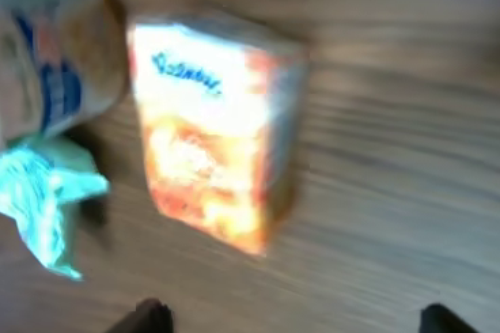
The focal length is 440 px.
> If a robot told to pick up whichever of the orange packet at pixel (x=218, y=69) or the teal packet at pixel (x=36, y=182) is on the left grabbed the wrong one, which did it grab?
the orange packet
> One person says the teal packet at pixel (x=36, y=182) is left of the orange packet at pixel (x=218, y=69) in the camera view; another says right. Which word did the mistaken person use: right or left?
right
> Switching sharp focus from the teal packet at pixel (x=36, y=182) to the orange packet at pixel (x=218, y=69), should the focus distance move nearer or farther?
nearer
